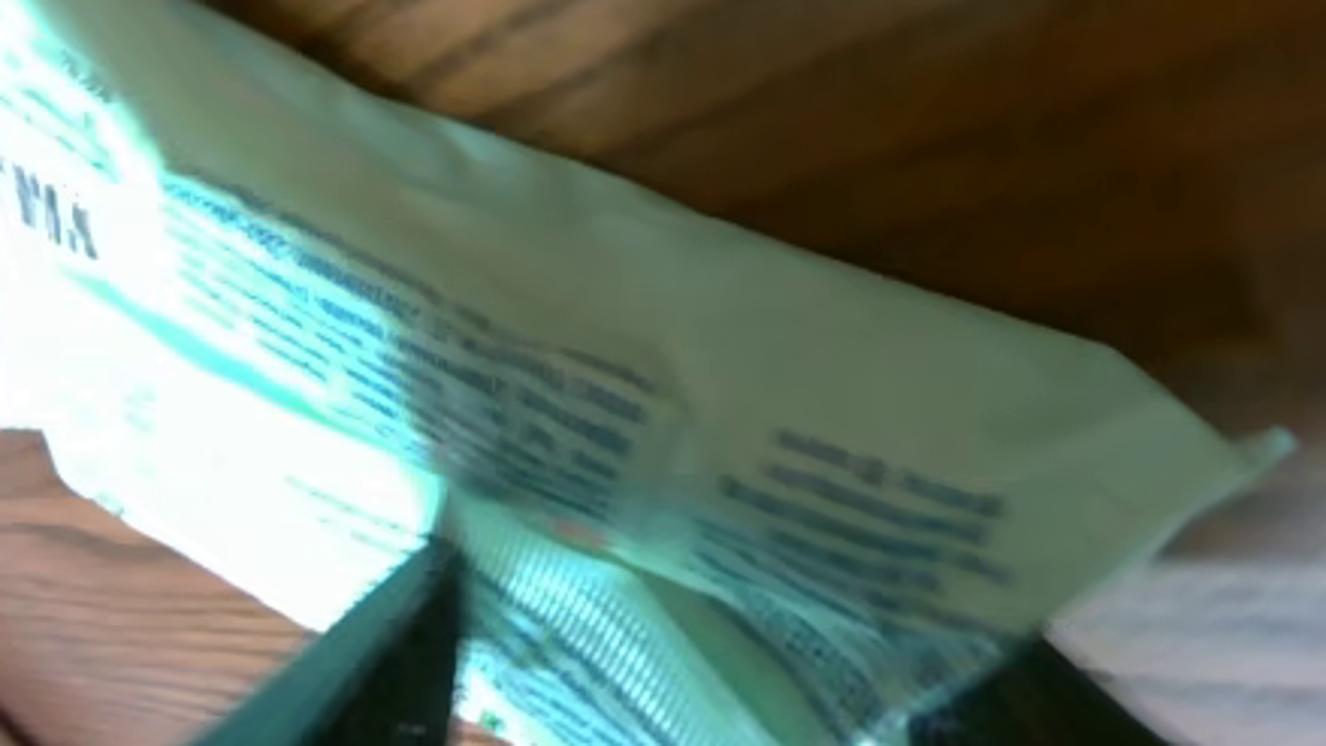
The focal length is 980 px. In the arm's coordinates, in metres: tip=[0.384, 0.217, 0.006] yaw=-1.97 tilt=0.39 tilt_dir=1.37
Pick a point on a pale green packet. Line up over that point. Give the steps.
Pale green packet: pixel (370, 333)
Where the gripper would land: (677, 599)
Gap right in the image ≈ -0.033 m
Gap up in the image ≈ 0.022 m
Image right, in the arm's axes = (cos(yaw), sin(yaw)) = (cos(-1.97), sin(-1.97)) = (-0.389, -0.921)
Image up, in the arm's axes = (-sin(yaw), cos(yaw)) = (0.921, -0.389)
Move = gap right × image right + gap up × image up = -0.033 × (-0.389, -0.921) + 0.022 × (0.921, -0.389) = (0.033, 0.022) m
New position = tip + move = (0.384, 0.217) + (0.033, 0.022) = (0.417, 0.239) m
Distance to move = √(0.033² + 0.022²) = 0.040 m
Lined up before the move (within 0.02 m)? 0.040 ≥ 0.02, so no
